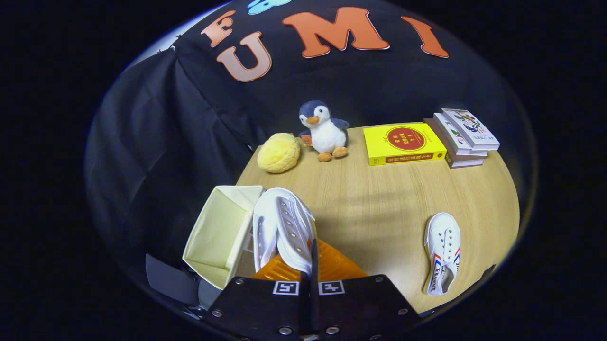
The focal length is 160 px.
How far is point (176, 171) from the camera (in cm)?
71.2
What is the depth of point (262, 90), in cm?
67.8
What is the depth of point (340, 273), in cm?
8.0
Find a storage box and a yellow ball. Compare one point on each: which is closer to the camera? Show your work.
Storage box: at (218, 232), depth: about 37.5 cm
Yellow ball: at (279, 153), depth: about 51.9 cm
Compare the depths: 37.5 < 51.9
Answer: storage box
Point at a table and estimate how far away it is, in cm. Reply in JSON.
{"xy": [374, 199], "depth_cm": 37.7}
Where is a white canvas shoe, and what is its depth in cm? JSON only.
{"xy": [283, 228], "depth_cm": 12.2}
